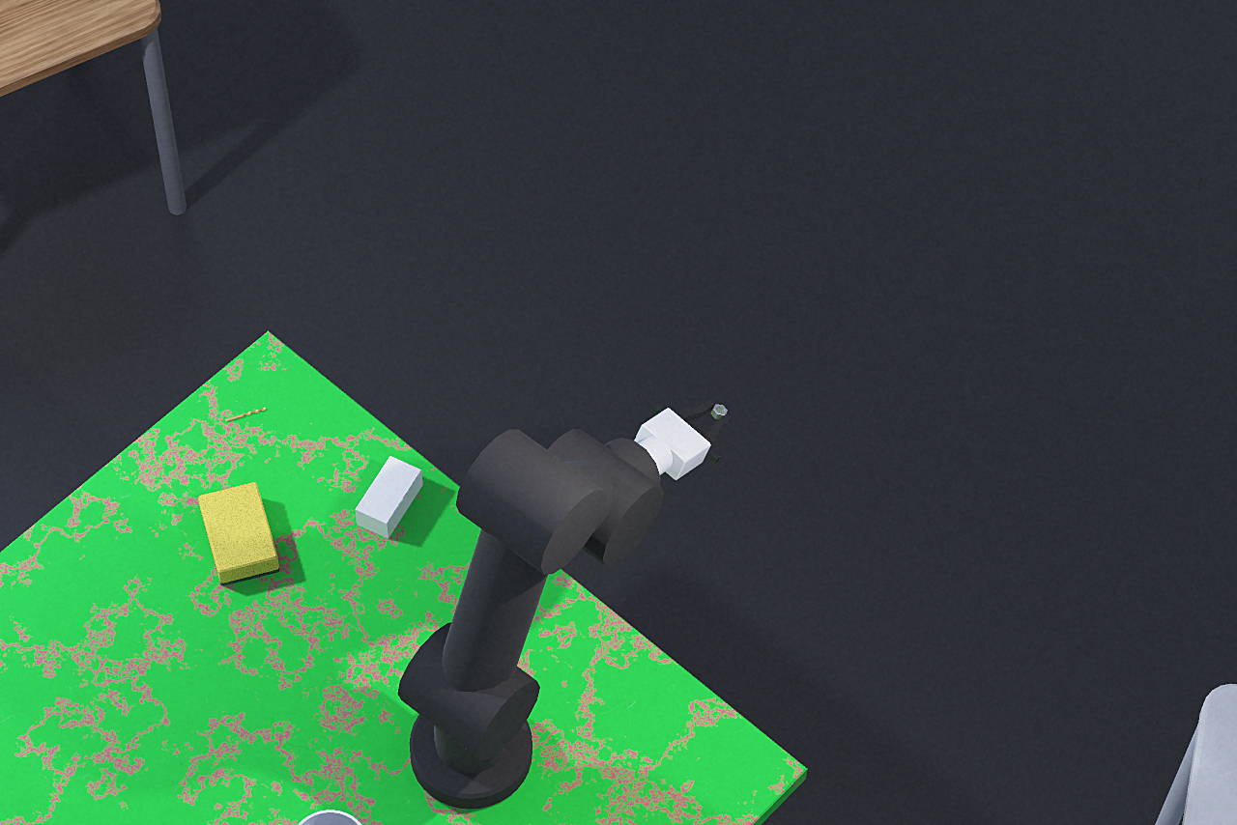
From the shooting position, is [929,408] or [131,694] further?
[929,408]

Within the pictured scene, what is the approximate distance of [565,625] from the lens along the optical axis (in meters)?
3.419

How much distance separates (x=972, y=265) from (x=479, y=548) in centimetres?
164.9

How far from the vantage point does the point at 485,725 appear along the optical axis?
3.124 meters

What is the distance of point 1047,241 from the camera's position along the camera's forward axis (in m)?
4.516

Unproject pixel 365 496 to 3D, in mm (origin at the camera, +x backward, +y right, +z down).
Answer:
(-3466, -303, 100)

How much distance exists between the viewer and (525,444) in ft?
9.832

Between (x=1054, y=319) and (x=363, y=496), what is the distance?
1.368m

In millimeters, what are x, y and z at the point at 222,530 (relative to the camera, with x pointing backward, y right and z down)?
(-3436, -470, 141)

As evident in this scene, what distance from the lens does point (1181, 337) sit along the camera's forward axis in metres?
4.422

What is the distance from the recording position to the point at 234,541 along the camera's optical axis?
11.248 ft

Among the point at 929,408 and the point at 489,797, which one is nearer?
the point at 489,797

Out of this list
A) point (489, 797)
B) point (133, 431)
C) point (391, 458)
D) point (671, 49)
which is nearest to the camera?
point (489, 797)

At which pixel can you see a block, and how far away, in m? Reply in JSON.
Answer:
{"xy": [388, 497], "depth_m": 3.466}

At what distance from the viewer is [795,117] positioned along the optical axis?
182.56 inches

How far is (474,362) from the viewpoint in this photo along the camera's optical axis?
4.363 metres

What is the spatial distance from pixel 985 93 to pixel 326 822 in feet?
6.533

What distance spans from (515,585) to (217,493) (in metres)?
0.575
